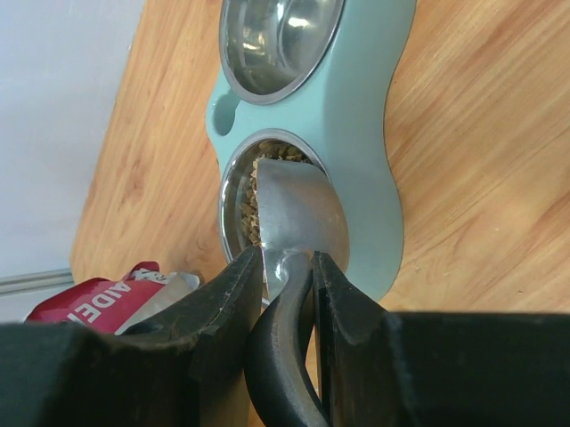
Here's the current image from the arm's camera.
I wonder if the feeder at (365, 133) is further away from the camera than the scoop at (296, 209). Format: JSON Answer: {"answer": true}
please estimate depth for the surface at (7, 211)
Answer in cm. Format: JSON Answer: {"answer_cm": 72.1}
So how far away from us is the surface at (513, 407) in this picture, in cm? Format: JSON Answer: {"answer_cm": 2.9}
